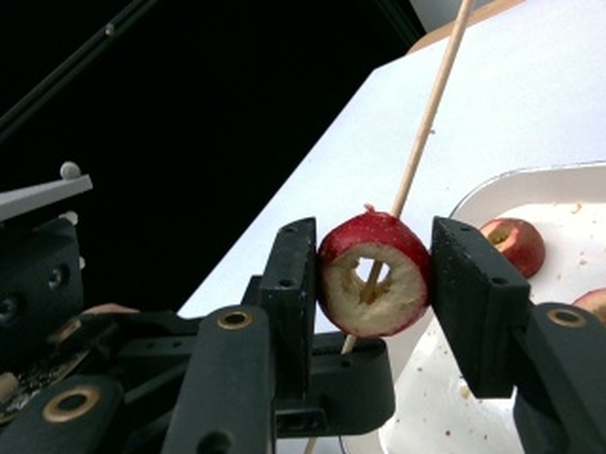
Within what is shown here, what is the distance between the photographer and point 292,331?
7.1cm

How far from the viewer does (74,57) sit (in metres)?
1.097

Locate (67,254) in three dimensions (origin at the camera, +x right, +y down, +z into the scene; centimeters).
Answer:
(-7.3, 0.9, 13.5)

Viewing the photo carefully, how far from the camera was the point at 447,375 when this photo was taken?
16.3cm

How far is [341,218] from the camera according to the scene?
0.338m

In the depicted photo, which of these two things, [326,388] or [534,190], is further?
[534,190]

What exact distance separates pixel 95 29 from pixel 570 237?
127.4 cm

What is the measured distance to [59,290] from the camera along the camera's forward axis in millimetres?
134

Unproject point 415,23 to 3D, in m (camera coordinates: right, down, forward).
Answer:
(0.405, -0.728, 1.435)

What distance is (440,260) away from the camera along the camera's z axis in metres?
0.090

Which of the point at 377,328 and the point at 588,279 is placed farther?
the point at 588,279

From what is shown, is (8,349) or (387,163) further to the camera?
(387,163)

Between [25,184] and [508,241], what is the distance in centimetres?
121.4

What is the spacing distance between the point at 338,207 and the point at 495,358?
0.293 m

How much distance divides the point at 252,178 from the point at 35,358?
1239mm

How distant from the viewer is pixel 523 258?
158 millimetres

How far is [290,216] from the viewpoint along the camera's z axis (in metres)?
0.427
